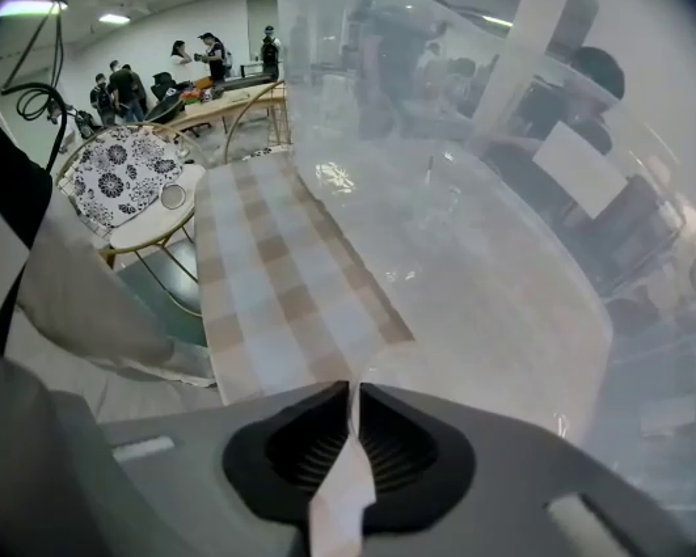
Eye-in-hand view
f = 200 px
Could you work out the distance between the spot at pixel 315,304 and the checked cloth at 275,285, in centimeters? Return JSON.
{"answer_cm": 4.7}
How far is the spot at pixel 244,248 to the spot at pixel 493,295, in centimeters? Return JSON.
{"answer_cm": 32.5}
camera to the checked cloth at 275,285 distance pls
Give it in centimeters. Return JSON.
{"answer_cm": 20.2}
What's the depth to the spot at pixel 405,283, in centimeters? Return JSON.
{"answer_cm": 22.7}
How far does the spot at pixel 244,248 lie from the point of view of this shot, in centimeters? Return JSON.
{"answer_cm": 21.9}
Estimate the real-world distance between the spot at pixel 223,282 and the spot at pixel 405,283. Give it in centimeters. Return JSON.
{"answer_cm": 20.5}
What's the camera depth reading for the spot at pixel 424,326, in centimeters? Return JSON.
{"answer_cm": 20.1}
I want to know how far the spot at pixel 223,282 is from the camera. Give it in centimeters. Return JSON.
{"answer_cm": 19.5}
